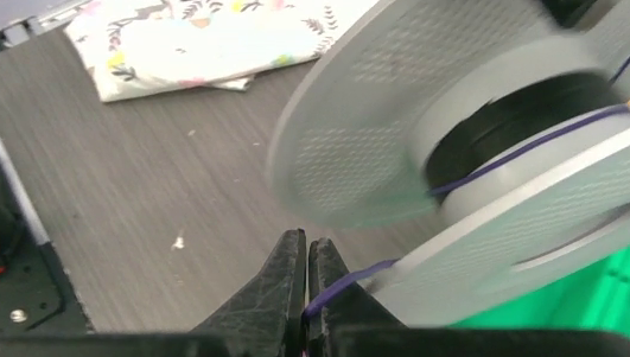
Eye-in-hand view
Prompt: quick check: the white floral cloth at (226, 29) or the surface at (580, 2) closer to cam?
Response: the surface at (580, 2)

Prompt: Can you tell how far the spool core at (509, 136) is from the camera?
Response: 17.4 centimetres

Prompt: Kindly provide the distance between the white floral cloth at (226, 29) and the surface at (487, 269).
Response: 46.7 centimetres

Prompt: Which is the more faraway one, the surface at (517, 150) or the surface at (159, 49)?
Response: the surface at (159, 49)

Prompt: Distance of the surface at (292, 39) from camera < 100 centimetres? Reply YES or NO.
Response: YES

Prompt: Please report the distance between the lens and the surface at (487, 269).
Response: 16.8 centimetres

